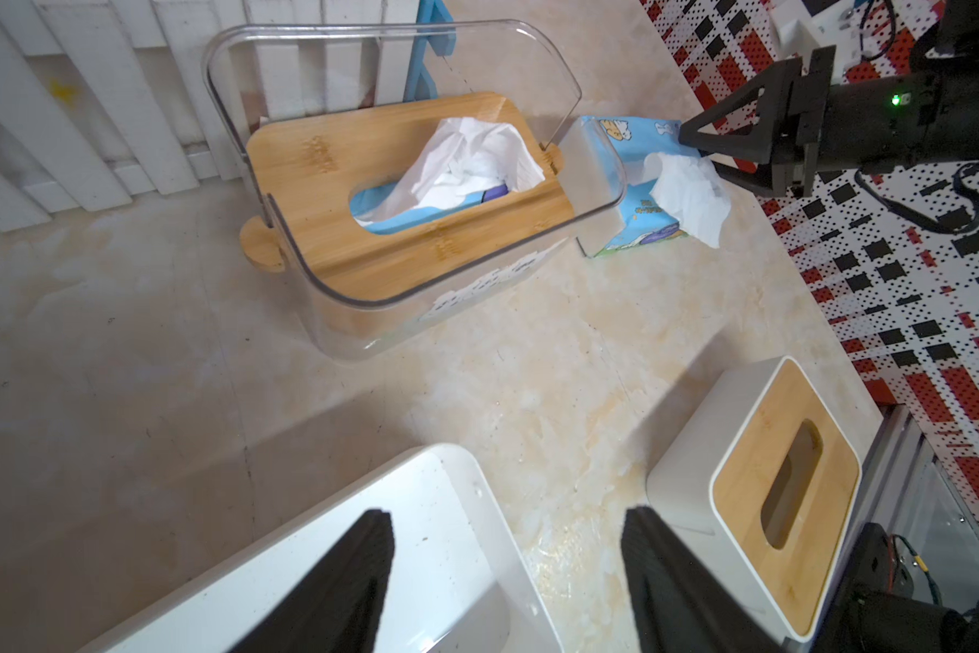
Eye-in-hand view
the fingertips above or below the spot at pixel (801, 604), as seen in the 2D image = above
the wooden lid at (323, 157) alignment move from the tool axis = left 9.1 centimetres / up 7.4 centimetres
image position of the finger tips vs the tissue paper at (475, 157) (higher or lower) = lower
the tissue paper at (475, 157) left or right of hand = left
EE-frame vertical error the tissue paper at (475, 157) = up 7.3 centimetres
